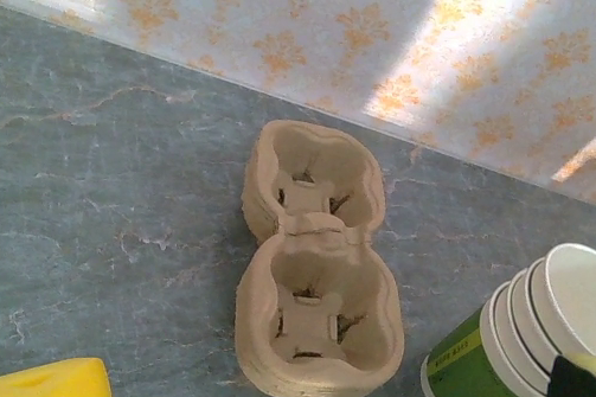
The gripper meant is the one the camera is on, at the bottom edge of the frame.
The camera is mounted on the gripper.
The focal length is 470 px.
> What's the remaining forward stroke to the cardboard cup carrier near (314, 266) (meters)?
0.211
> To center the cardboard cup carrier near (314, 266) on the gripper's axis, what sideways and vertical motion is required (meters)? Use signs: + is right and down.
-0.008, 0.110
